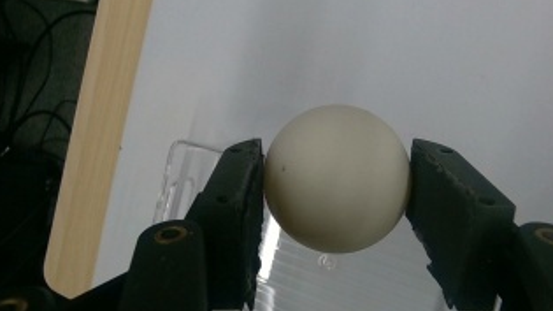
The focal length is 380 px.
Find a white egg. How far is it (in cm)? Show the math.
Pixel: (337, 160)
Opposite edges: (336, 106), (336, 252)
Span in pixels = 252 - 106 = 146 px
Real span: about 3.9 cm
Depth = focal length * real span / span in pixels = 380 * 3.9 / 146 = 10.2 cm
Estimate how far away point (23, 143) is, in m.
1.396
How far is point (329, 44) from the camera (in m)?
0.333
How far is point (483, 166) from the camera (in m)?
0.292
